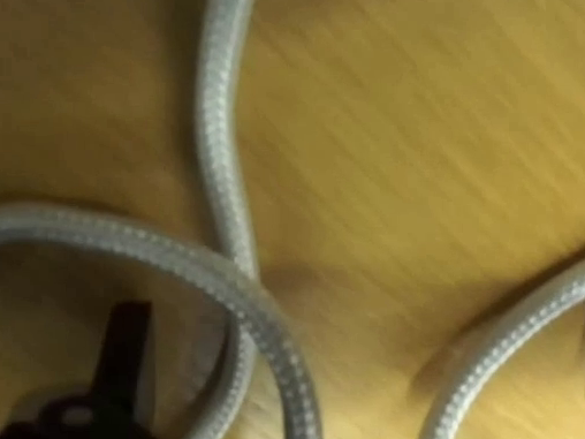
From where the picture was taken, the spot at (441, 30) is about 139 mm away.
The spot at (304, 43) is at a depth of 138 mm.
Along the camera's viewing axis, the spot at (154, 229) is 148 mm out.
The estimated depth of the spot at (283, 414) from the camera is 160 mm.
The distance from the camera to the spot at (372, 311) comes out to 165 mm.
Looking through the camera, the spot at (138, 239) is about 145 mm away.
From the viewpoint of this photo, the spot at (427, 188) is 153 mm away.
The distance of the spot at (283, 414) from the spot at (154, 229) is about 43 mm.
